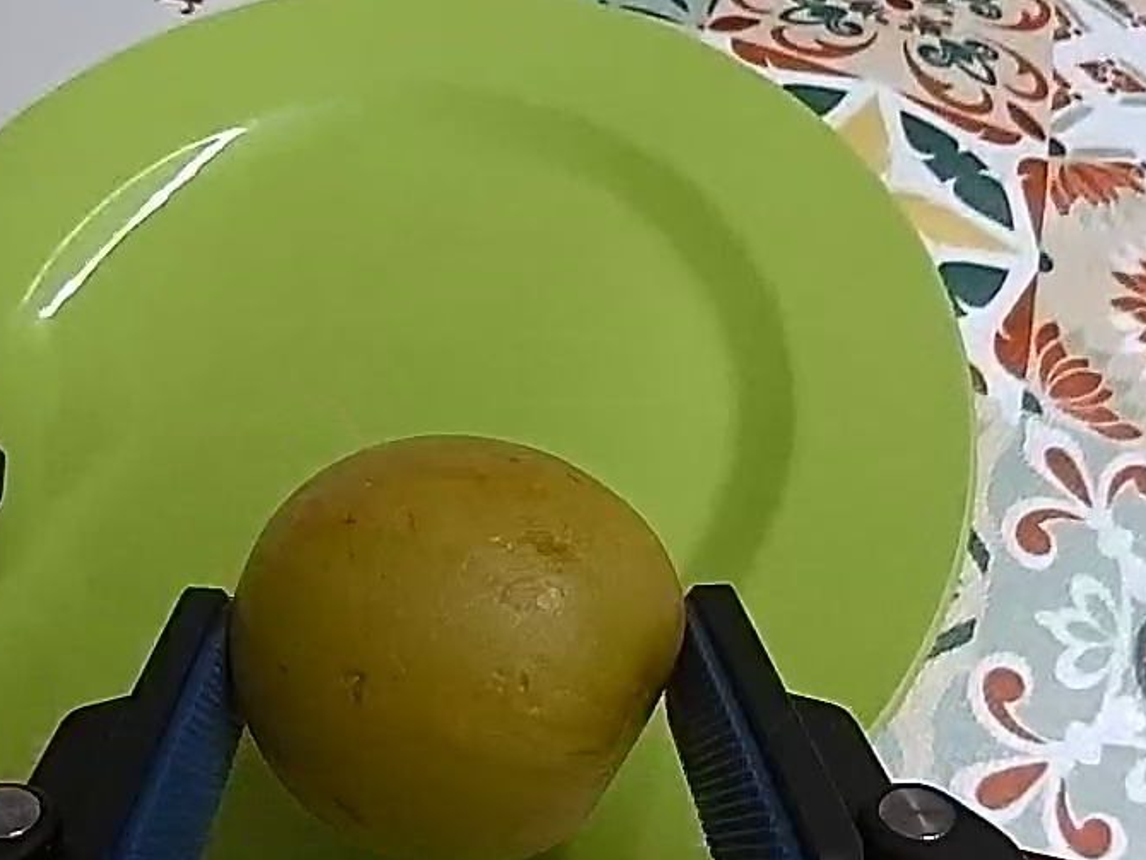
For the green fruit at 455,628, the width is 0.041 meters.
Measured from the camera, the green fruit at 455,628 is 0.089 meters away.
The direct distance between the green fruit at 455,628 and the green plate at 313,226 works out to 0.146 meters.
